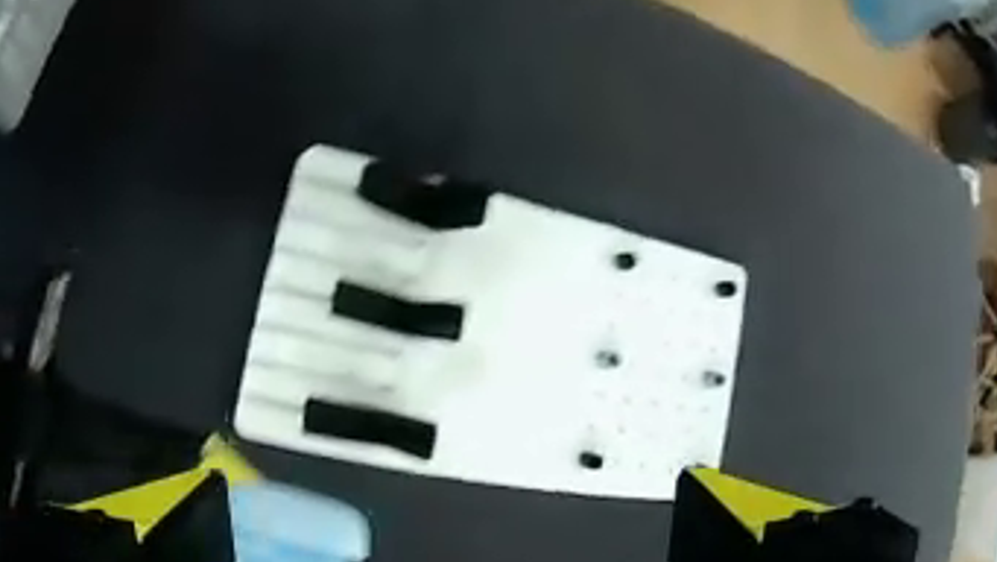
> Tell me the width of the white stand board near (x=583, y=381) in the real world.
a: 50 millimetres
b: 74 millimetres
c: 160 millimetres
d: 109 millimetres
c
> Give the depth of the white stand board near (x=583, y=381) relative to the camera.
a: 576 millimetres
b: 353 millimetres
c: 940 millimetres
b
